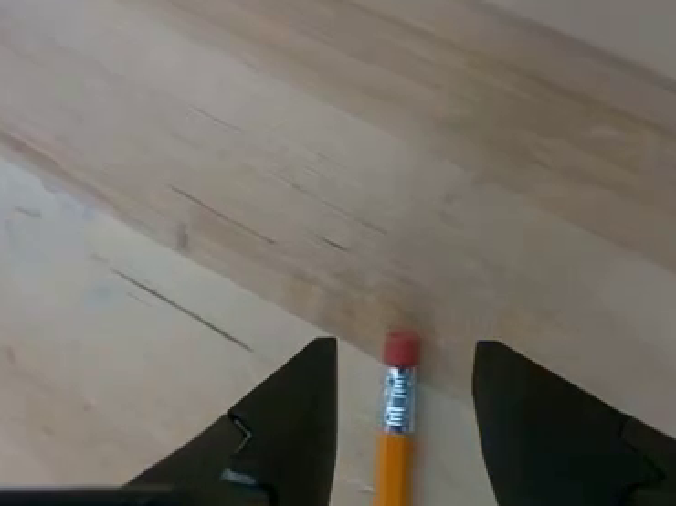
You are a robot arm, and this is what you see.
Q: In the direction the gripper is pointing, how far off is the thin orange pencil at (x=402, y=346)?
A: roughly 2.0 cm
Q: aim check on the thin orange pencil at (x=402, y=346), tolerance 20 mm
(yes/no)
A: yes
